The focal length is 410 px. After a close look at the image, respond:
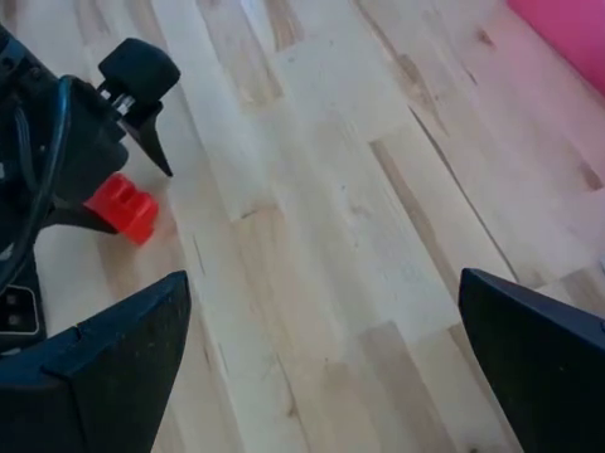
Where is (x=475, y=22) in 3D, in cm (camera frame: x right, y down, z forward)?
(14.9, -17.6, 35.1)

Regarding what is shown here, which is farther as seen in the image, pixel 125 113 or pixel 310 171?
pixel 310 171

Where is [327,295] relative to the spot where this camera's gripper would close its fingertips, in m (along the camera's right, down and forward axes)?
(0.010, 0.033, 0.200)

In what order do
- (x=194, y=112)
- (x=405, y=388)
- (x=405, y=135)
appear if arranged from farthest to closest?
(x=194, y=112), (x=405, y=135), (x=405, y=388)

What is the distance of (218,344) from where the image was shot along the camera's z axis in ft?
1.036

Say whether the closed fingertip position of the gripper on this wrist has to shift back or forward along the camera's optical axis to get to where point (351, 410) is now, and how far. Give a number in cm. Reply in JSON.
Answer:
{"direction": "forward", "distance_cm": 17.3}

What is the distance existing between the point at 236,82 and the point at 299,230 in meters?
0.163

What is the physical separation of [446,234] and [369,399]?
130 mm

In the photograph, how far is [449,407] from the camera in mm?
270

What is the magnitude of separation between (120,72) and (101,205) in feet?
0.341

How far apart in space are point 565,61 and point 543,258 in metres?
0.163

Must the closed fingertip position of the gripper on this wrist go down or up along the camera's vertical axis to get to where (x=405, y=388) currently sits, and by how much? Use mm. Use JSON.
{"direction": "down", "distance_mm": 92}

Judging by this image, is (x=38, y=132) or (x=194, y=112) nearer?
(x=38, y=132)

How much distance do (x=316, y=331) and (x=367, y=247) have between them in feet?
0.242

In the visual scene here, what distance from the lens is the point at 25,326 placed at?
329 mm

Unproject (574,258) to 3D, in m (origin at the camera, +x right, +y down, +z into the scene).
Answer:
(0.186, 0.022, 0.281)

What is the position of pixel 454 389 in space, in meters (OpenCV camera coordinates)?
(0.101, 0.108, 0.273)

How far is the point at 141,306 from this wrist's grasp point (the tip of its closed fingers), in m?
0.049

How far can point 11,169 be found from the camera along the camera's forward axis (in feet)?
0.842

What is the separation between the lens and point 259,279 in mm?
324

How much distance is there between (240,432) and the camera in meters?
0.293

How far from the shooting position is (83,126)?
0.247 metres

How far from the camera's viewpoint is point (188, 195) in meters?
0.361

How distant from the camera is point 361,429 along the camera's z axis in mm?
277

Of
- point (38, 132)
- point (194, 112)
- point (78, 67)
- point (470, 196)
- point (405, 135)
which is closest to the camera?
point (38, 132)

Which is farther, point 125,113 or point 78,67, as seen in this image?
point 78,67

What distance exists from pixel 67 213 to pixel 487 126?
326 mm
